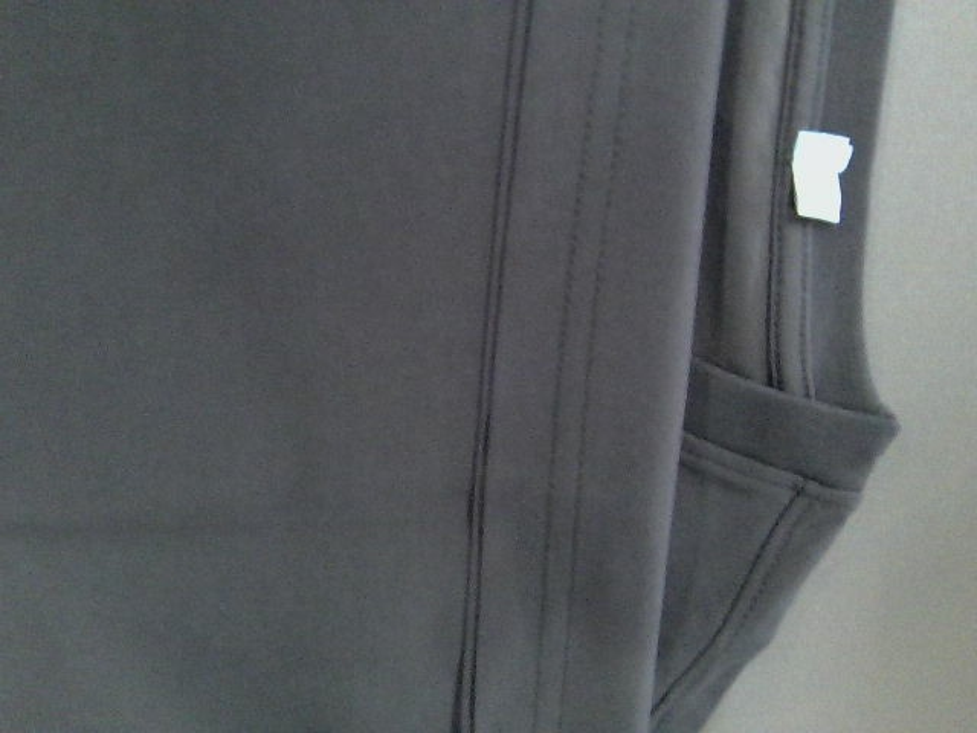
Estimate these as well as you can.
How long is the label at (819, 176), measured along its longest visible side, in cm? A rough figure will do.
That's around 2cm.

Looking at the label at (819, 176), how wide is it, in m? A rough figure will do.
About 0.01m.

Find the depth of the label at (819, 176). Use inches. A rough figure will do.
Close to 6in.

